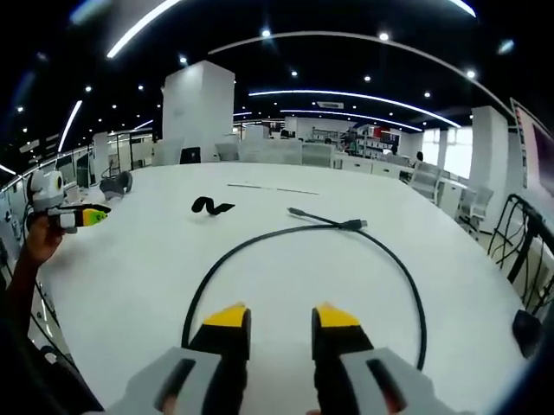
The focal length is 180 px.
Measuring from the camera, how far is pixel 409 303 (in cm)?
13.9

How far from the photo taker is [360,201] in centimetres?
44.5

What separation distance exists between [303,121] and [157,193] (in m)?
5.90

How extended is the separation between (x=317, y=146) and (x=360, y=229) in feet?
6.65

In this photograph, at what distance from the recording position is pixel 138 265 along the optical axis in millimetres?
183

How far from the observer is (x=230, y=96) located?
9.389 ft

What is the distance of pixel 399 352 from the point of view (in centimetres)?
9.3

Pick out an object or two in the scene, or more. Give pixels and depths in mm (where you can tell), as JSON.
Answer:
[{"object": "black Velcro strap", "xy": [209, 206], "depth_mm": 324}, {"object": "white desk", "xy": [130, 277], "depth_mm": 161}, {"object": "black charging cable", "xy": [351, 225]}]

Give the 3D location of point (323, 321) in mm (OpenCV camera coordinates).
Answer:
(24, 53, 84)

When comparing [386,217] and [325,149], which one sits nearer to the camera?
[386,217]

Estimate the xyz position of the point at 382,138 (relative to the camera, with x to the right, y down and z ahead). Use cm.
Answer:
(289.9, -229.6, 415.9)

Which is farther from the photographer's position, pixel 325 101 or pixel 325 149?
pixel 325 101

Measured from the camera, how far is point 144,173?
3.248 feet

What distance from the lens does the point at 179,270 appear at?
18.8cm

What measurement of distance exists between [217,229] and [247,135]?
246.9 centimetres

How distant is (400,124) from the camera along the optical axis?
465.2 centimetres

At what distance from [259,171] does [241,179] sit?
0.593ft

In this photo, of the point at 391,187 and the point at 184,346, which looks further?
the point at 391,187
